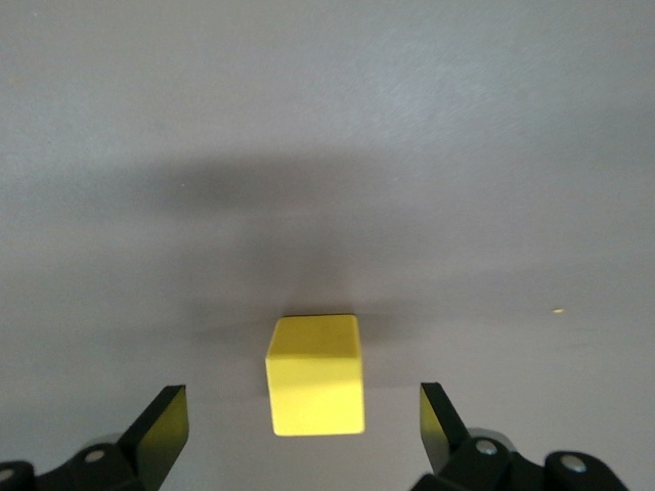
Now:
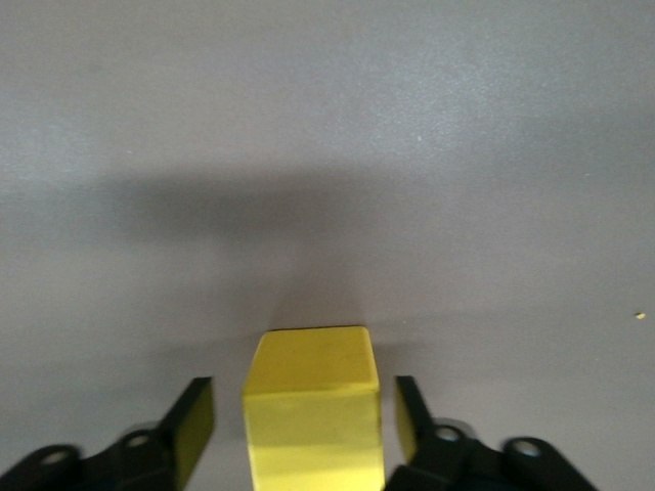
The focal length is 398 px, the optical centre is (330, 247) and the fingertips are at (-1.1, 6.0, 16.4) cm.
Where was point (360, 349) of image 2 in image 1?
[349, 331]
